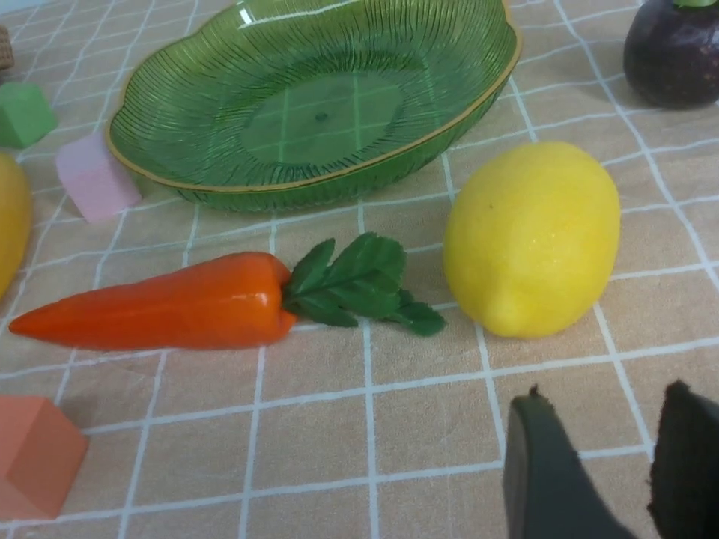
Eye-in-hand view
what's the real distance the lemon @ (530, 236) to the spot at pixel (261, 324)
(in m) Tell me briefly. About 0.117 meters apart.
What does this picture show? It shows a tabletop with a grid-patterned cover, holding a green dish, artificial-looking produce and some colored blocks, with dark gripper fingers at the lower right.
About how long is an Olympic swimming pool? 50 meters.
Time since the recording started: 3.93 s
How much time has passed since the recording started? 3.93 seconds have passed since the recording started.
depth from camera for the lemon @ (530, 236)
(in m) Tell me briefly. The depth is 0.238 meters.
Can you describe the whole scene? A brownish surface with a white grid pattern holds an orange carrot with green leaves, a yellow lemon and a ribbed green dish with a gold-colored rim. Green, pale pink and orange-pink blocks sit toward the left, and a dark purple round object is at the upper right. Two dark gripper fingers reach in from the lower right.
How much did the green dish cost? Can't tell from the photo.
